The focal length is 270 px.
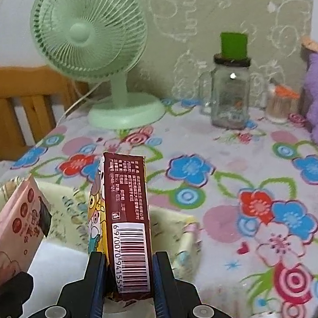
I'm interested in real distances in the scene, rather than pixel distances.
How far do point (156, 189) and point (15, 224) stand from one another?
0.870ft

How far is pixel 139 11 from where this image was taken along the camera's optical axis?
0.395m

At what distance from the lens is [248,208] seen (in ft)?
1.120

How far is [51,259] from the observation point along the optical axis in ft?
0.892

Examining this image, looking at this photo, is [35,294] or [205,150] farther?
[205,150]

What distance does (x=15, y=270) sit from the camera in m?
0.128

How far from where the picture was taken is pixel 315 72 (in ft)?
1.562

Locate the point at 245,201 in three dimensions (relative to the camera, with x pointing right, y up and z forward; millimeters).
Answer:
(119, -54, 355)

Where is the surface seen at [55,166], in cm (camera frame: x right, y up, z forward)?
(-17.7, -1.0, 44.8)

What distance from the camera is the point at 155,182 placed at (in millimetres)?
396

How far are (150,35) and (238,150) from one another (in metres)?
0.347

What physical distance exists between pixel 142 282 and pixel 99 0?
1.351ft

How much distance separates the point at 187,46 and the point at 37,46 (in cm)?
32.9

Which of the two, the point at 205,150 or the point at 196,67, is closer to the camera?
the point at 205,150

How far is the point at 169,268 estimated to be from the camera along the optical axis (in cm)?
10.1

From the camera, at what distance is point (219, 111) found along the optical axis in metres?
0.507

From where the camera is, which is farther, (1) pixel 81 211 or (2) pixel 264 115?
(2) pixel 264 115
